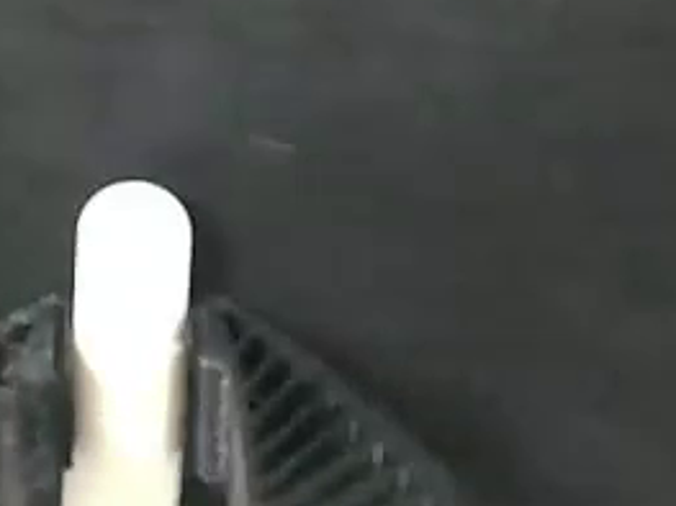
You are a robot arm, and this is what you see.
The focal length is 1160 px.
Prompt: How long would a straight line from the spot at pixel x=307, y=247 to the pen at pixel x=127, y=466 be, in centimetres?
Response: 3.0

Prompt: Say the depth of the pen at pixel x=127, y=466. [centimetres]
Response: 12.2

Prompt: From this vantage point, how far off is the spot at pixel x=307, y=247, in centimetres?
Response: 12.3

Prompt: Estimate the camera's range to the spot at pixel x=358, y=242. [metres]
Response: 0.123

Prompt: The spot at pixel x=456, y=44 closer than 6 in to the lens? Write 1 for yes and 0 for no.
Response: 1

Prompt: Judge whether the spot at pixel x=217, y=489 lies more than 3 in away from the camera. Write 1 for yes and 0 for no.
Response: 1

